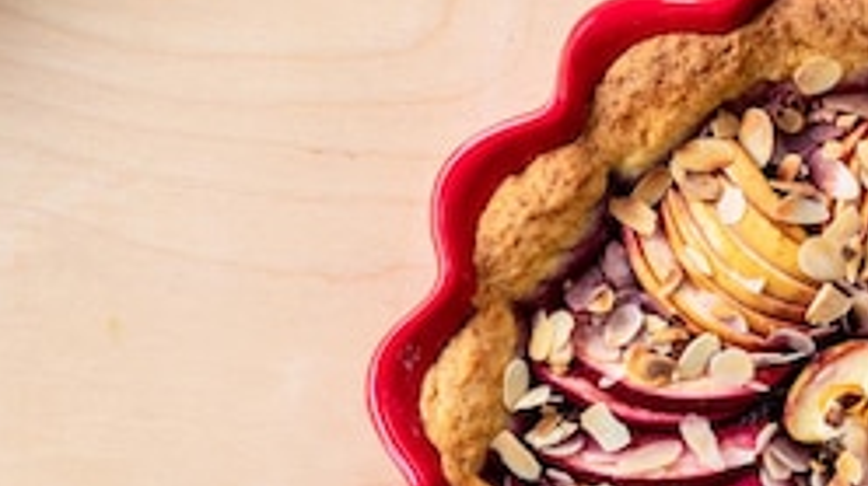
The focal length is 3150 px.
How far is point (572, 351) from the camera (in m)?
0.873
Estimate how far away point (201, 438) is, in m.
0.923
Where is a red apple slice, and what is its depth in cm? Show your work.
Location: (663, 459)
Opposite edges: (547, 463), (757, 456)
Apparent size = √((757 − 547)² + (463 − 456)²) = 210 px
Actual size ≈ 5.8 cm
Distance from the camera = focal length × actual size / apparent size = 3150 × 5.8 / 210 = 87.0 cm
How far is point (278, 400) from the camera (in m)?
0.922
